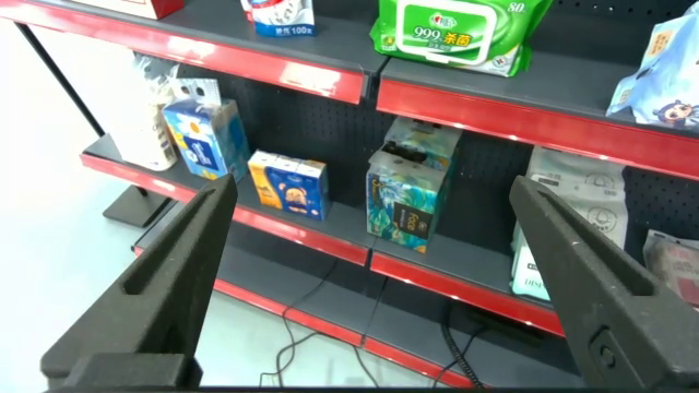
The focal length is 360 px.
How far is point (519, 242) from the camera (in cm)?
68.3
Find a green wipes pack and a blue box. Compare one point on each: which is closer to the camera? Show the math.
Green wipes pack: at (466, 34), depth ≈ 41.6 cm
Blue box: at (204, 124), depth ≈ 72.4 cm
Compare the depths: 41.6 < 72.4
Answer: green wipes pack
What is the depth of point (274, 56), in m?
0.491
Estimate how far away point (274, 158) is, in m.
0.718
